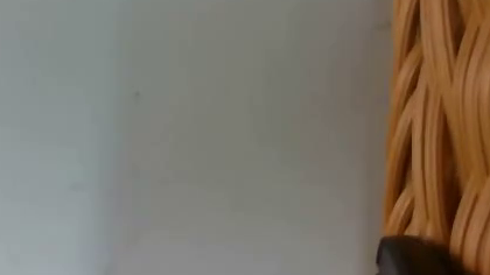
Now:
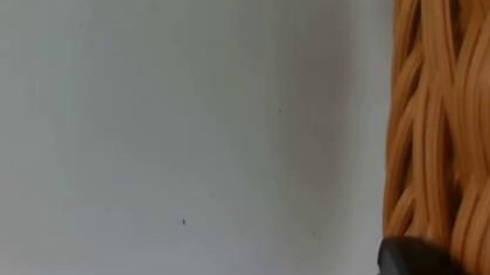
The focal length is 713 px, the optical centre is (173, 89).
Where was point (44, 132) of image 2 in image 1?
out of view
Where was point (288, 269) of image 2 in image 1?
out of view
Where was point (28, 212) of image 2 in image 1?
out of view
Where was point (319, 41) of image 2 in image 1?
out of view
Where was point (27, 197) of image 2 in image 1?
out of view
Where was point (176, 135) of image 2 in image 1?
out of view
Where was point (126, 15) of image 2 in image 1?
out of view
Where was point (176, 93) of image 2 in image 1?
out of view
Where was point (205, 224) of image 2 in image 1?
out of view
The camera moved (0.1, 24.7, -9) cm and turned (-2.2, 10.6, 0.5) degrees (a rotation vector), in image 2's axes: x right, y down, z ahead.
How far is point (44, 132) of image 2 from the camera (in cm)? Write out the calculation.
Same point in image 1: out of view, so can't triangulate
Depth by eye ~ 28.0 cm
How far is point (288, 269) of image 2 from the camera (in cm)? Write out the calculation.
Same point in image 1: out of view, so can't triangulate
Depth by eye ~ 32.7 cm
